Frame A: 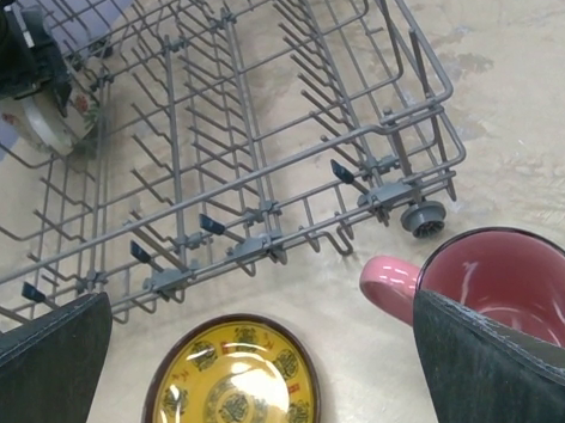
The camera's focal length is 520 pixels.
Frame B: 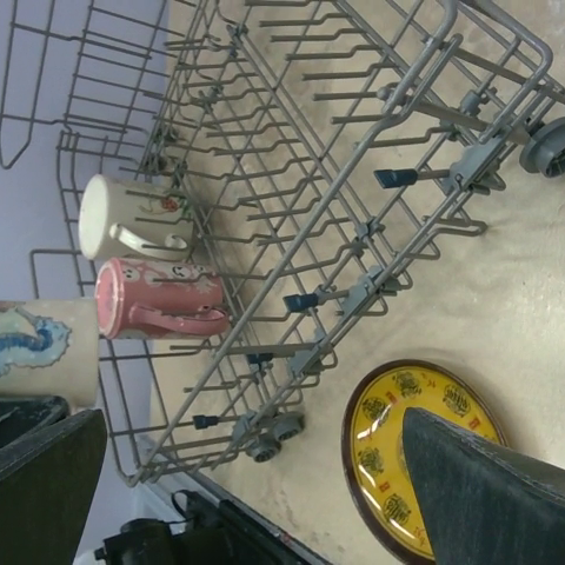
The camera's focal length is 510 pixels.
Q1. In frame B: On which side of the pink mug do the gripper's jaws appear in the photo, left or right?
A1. right

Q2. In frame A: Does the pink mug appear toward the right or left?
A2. right

